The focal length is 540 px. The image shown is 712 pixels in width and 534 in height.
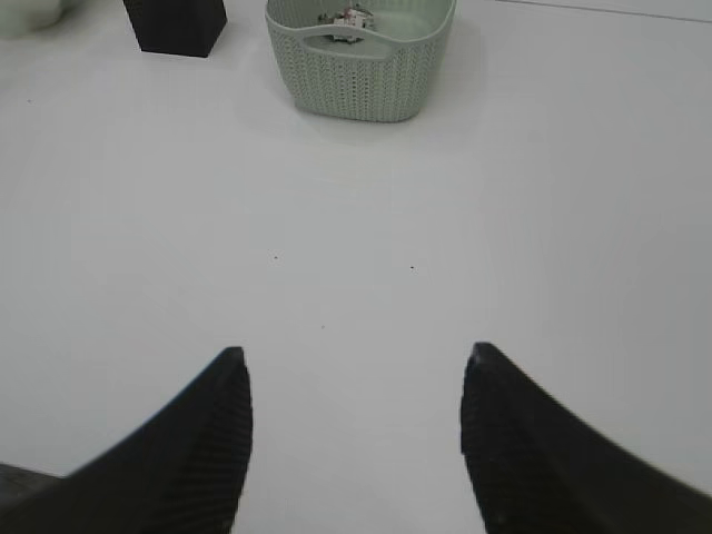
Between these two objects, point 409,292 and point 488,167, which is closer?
point 409,292

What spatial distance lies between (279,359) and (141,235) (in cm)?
15.4

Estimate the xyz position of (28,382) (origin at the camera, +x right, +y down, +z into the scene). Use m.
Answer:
(-0.211, 0.087, 0.352)

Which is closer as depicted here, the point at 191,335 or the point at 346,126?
the point at 191,335

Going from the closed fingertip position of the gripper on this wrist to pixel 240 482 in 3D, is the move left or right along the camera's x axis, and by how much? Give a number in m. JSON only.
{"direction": "left", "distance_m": 0.022}

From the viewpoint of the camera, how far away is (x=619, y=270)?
0.40 m

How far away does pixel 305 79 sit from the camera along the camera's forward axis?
1.496 ft

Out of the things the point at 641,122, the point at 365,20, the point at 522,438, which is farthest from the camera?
the point at 365,20

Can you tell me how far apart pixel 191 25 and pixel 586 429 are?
544 mm

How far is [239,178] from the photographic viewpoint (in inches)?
17.97

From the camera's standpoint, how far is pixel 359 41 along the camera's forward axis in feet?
1.86

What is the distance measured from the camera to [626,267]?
40.1cm

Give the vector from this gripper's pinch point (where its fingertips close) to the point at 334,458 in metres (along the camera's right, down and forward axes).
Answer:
(-0.013, 0.099, 0.201)

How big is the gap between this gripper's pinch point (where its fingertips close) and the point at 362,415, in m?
0.23

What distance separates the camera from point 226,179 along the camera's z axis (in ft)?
1.50

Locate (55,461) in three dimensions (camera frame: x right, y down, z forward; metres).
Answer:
(-0.178, 0.126, 0.322)

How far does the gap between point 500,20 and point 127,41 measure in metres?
0.40

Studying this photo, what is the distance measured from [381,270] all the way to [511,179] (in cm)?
14.3

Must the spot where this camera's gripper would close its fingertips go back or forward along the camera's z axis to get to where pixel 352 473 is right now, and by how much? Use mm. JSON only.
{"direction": "forward", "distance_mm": 196}

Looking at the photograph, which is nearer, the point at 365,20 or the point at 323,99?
the point at 323,99

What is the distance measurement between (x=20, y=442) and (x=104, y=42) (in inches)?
16.35

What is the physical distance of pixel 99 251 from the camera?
0.41 m

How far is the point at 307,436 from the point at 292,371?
4.4 centimetres

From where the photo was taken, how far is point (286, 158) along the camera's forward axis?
0.47m

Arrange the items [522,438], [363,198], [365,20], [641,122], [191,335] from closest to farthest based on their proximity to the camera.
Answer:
[522,438] < [191,335] < [363,198] < [641,122] < [365,20]

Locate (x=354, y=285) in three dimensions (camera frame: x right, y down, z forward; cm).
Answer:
(-0.3, 2.8, 39.4)

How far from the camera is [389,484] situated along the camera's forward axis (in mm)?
314
